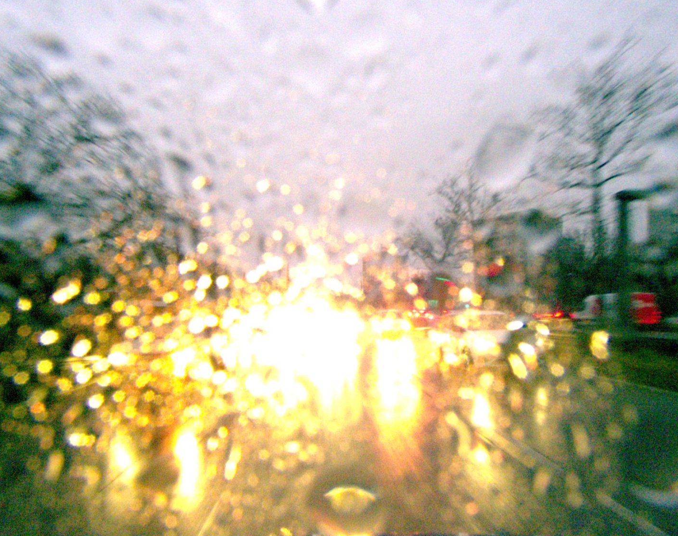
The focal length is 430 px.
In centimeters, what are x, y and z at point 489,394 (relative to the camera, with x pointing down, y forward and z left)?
(321, 1089, -377)

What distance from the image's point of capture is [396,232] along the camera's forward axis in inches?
1537

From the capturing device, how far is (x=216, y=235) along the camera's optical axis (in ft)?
129

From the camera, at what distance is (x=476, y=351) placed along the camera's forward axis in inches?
439

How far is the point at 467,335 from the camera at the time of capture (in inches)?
459

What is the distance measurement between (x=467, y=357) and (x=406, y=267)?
3284cm

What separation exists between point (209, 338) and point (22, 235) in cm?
1117

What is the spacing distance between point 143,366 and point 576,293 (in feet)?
214

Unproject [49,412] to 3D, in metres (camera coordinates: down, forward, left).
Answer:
(3.00, 8.50, 6.02)

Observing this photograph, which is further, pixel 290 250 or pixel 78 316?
pixel 290 250

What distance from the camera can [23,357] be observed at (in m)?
9.79

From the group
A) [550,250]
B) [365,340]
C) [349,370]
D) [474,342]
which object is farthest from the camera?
[365,340]

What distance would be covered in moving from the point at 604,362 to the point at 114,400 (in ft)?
39.9

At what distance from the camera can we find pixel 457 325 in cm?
1336

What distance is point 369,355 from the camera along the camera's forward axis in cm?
1599

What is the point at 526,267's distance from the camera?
87.2ft

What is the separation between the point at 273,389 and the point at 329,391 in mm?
1394

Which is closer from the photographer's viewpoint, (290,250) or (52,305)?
(52,305)

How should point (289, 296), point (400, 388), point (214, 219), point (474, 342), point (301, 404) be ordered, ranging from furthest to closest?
1. point (289, 296)
2. point (214, 219)
3. point (474, 342)
4. point (400, 388)
5. point (301, 404)

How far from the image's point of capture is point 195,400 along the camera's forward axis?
8.04 meters

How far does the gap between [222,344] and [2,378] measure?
457 centimetres

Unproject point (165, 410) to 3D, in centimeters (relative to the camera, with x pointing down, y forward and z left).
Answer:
(258, 750, 315)

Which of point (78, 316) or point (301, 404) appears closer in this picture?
point (301, 404)
